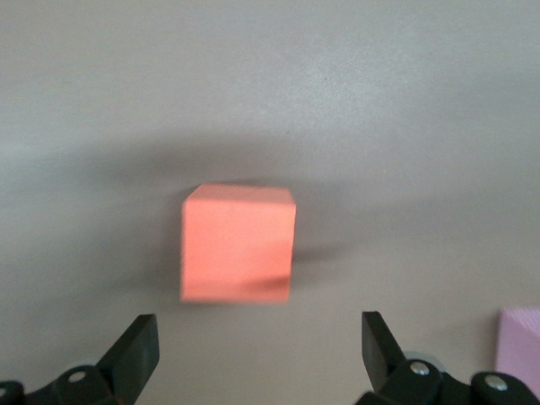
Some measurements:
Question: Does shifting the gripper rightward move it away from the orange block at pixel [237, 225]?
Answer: Yes

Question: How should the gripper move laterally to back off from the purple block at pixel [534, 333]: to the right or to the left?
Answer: Left

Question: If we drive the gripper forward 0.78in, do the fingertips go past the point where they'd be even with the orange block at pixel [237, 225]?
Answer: No

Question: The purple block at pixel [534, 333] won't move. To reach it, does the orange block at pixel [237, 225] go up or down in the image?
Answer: Down

